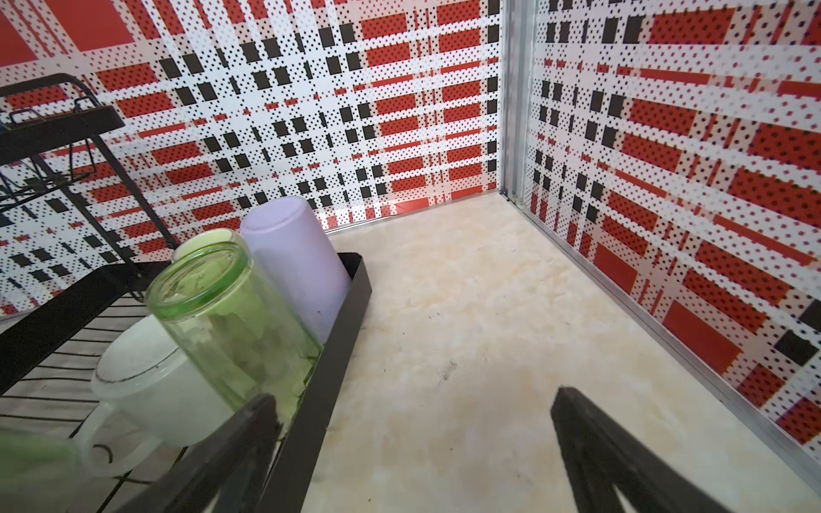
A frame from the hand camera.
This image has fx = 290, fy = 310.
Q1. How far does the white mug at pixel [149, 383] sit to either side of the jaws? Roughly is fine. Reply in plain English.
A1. Looks like 195 millimeters to the left.

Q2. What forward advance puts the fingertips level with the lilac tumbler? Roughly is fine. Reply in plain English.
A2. The lilac tumbler: 166 millimeters.

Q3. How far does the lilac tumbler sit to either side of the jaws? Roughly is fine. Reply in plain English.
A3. 116 millimeters to the left, more or less.

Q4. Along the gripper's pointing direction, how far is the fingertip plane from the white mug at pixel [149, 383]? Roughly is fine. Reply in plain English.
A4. Approximately 84 millimeters.

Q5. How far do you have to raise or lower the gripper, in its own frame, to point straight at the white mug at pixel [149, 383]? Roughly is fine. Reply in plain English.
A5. Move the gripper 86 millimeters down.

